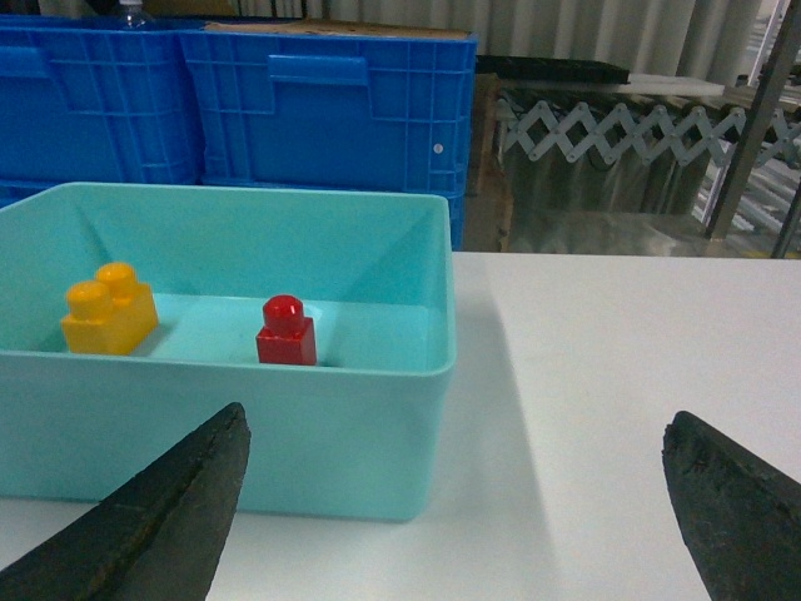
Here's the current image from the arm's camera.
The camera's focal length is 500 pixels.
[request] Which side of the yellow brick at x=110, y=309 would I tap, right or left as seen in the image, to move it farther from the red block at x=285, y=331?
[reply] right
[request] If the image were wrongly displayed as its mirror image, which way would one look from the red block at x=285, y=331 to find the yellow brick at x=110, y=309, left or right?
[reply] right
